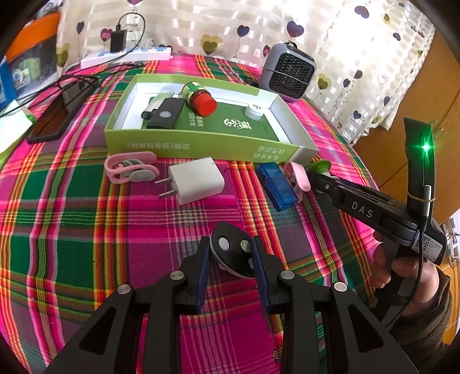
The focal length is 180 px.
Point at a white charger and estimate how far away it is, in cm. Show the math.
Position in the image: (195, 180)
Edge pixels: (183, 162), (195, 200)
Apparent size = sqrt((195 - 183)^2 + (200 - 162)^2) = 40 px
True size ≈ 3.4 cm
Distance from the camera = focal length * true size / apparent size = 180 * 3.4 / 40 = 15.3 cm
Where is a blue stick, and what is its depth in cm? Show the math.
Position in the image: (276, 186)
Edge pixels: (264, 163), (288, 208)
Apparent size = sqrt((288 - 264)^2 + (208 - 163)^2) = 51 px
True size ≈ 5.3 cm
Distance from the camera = focal length * true size / apparent size = 180 * 5.3 / 51 = 18.7 cm
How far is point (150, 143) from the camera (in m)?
0.14
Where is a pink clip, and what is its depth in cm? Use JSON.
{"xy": [131, 171], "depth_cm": 12.9}
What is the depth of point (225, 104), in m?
0.26
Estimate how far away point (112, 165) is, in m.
0.13
